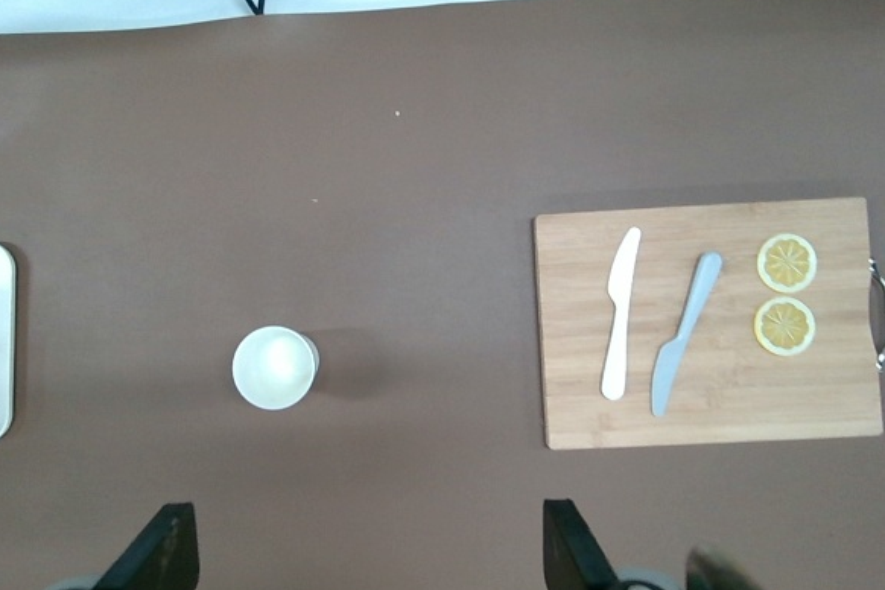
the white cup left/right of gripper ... left
